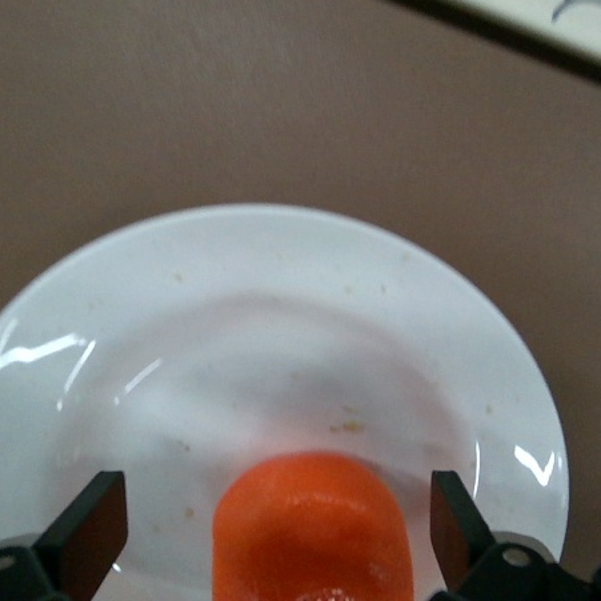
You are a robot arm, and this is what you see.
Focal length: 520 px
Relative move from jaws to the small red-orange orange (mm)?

10 mm to the right / 12 mm down / 2 mm back

